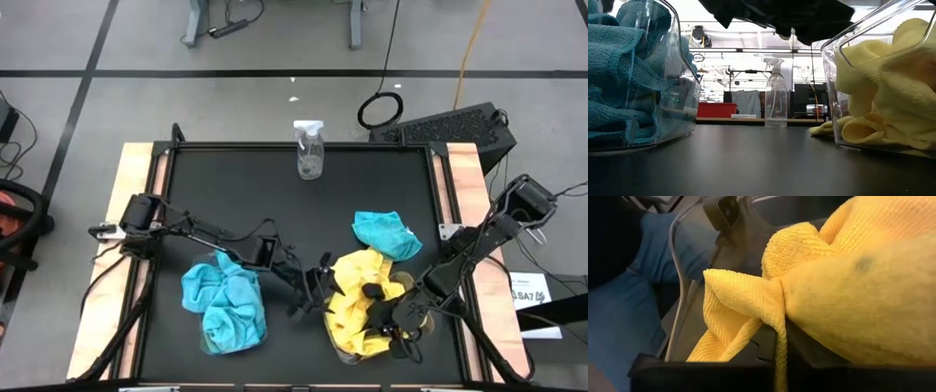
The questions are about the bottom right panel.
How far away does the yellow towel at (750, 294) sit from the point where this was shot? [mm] 96 millimetres
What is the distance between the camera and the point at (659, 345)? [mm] 605 millimetres
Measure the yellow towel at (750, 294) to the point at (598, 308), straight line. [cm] 65.8 centimetres
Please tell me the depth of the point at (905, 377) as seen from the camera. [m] 0.035 metres
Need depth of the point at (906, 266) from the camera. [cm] 6.2 centimetres
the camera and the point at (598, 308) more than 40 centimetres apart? yep
